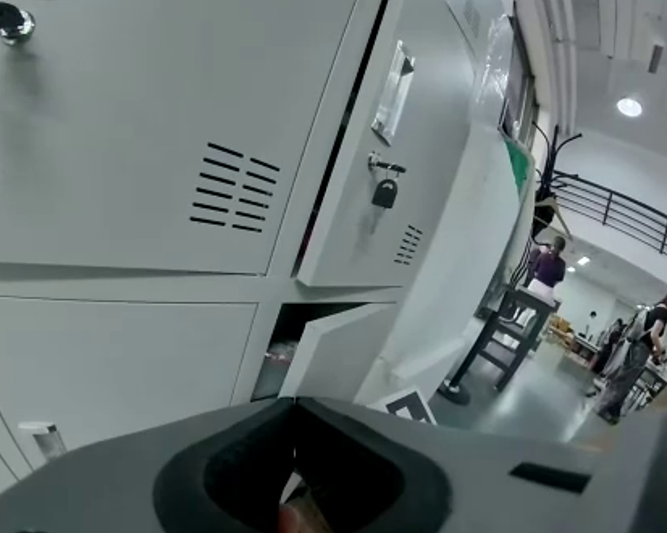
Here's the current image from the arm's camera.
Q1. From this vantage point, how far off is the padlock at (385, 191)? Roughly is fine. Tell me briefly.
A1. Looks like 223 millimeters.

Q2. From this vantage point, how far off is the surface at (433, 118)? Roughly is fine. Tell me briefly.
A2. Looks like 304 millimeters.

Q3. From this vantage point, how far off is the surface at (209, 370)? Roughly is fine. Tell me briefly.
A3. Looks like 227 millimeters.

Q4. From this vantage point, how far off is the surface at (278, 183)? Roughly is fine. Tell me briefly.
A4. Looks like 203 millimeters.

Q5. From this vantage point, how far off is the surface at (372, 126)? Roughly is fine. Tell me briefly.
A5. Looks like 220 millimeters.

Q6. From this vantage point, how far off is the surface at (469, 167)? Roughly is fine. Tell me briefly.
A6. Looks like 415 millimeters.

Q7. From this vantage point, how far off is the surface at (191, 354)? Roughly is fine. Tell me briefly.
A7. The depth is 206 millimeters.

